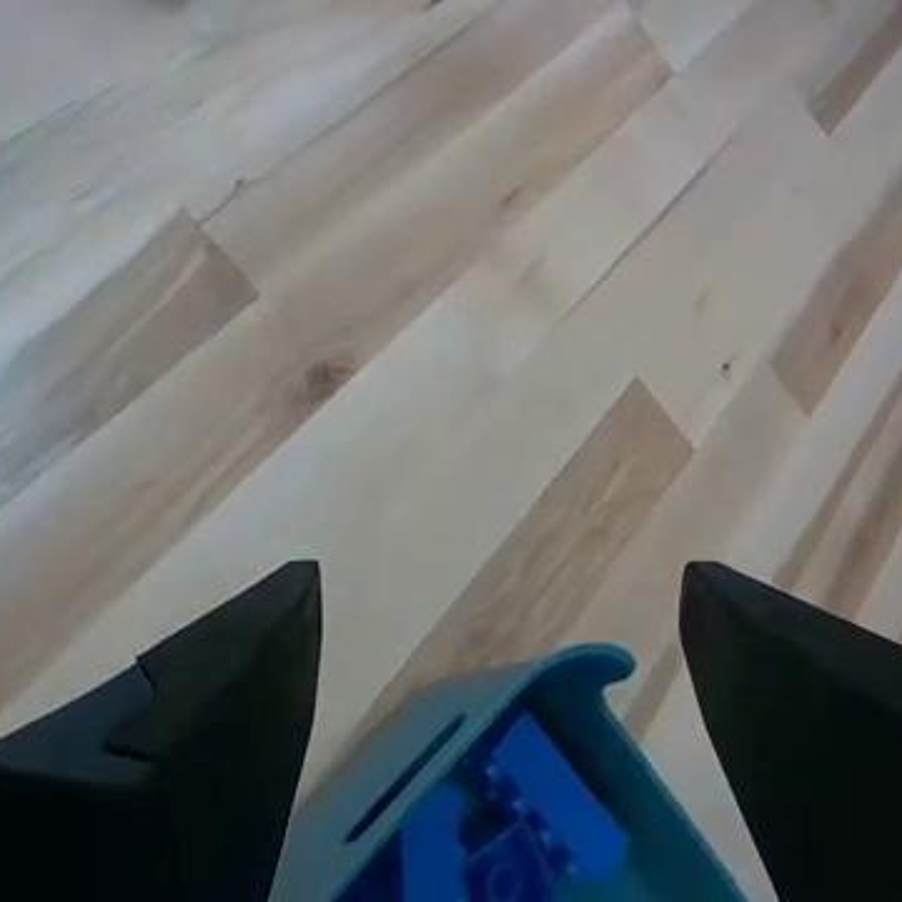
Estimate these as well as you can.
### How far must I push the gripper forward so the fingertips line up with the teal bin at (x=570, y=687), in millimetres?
Approx. 120 millimetres.

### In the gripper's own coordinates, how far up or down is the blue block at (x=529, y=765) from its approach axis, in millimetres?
Go 132 millimetres down.

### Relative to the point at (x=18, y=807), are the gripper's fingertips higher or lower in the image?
The gripper's fingertips are higher in the image.

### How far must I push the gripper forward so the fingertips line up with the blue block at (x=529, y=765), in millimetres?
Approx. 122 millimetres.

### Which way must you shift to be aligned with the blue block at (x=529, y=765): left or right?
For the blue block at (x=529, y=765), it's right.

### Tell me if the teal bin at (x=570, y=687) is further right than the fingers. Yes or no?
yes

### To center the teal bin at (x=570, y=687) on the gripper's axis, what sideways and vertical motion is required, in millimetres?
Shift 37 millimetres right and 100 millimetres down.

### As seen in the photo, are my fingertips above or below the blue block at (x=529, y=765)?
The fingertips appear above the blue block at (x=529, y=765) in the photo.

